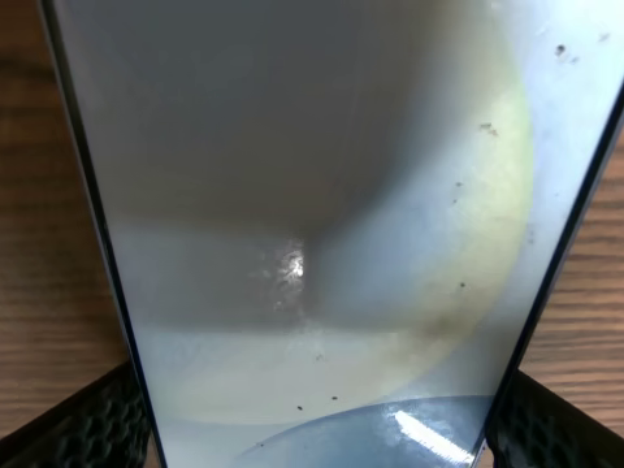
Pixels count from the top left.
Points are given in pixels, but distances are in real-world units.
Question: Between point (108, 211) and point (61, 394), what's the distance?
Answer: Roughly 6.9 cm in a straight line.

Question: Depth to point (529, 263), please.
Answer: 7.0 cm.

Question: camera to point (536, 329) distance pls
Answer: Point (536, 329) sits about 9.1 cm away.

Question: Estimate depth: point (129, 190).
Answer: Roughly 6.6 cm from the viewpoint.

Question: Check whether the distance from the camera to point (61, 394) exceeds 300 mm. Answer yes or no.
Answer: No

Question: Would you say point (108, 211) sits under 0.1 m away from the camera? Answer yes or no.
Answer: Yes

